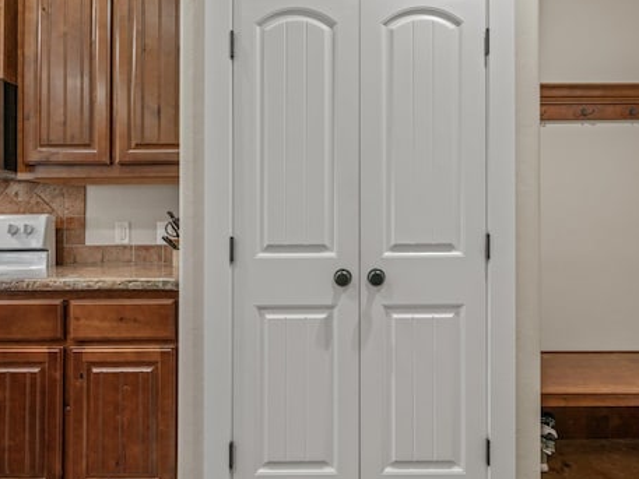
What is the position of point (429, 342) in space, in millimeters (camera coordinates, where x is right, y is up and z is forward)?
(402, -375, 2327)

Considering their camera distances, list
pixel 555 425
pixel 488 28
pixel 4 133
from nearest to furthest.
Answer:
pixel 488 28
pixel 4 133
pixel 555 425

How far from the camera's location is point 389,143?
7.57 ft

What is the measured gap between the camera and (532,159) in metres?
2.35

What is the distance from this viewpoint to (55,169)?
9.93 ft

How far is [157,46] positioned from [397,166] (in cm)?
134

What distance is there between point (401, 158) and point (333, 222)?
13.4 inches

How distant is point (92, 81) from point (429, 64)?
157cm

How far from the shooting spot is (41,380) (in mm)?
2596

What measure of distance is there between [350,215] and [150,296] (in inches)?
34.6

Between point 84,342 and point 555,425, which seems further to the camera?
point 555,425

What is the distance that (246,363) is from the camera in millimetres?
2369

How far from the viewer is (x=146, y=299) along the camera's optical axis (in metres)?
2.59

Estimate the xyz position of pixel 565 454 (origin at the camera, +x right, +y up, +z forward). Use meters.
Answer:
(1.26, -1.11, 3.27)

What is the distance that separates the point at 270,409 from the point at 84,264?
1481 mm

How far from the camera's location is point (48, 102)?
9.78ft

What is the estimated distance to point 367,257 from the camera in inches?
91.3

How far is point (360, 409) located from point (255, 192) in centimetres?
88

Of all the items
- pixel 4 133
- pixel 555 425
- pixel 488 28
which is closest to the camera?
pixel 488 28

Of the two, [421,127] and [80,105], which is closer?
[421,127]

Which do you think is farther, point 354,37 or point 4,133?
point 4,133

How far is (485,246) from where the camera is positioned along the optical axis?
229 centimetres

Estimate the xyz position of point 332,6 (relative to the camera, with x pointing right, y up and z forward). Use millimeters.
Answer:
(46, 839, 2292)
